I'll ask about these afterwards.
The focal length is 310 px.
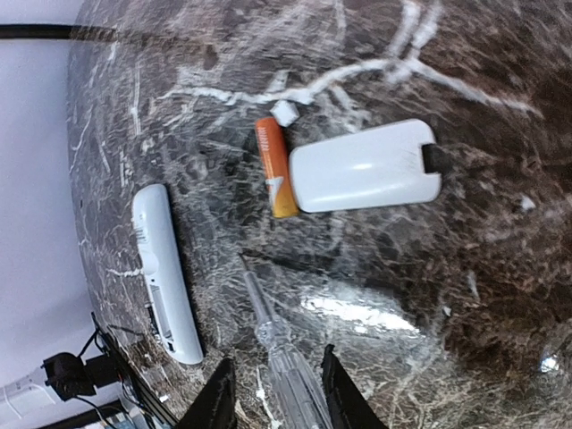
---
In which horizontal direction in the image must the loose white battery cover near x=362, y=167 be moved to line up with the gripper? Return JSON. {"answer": "left"}
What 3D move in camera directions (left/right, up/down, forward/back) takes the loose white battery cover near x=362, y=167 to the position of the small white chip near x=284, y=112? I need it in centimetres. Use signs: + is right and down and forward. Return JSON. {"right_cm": -2.7, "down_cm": -2.6, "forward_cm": 1.9}
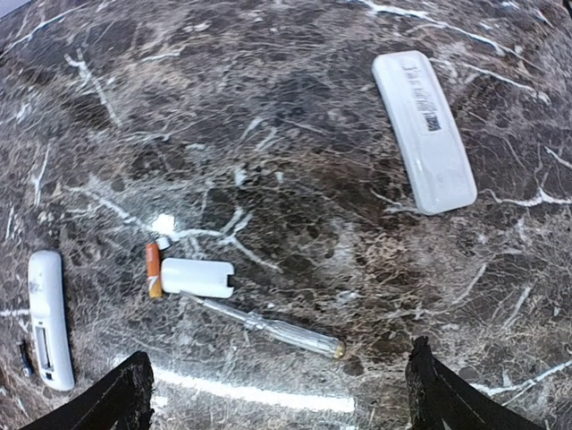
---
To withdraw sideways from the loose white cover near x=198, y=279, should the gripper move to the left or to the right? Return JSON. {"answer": "right"}
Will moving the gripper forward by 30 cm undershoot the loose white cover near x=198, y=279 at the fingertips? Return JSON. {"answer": false}
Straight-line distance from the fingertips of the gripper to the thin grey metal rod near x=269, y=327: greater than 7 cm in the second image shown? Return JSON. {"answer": true}
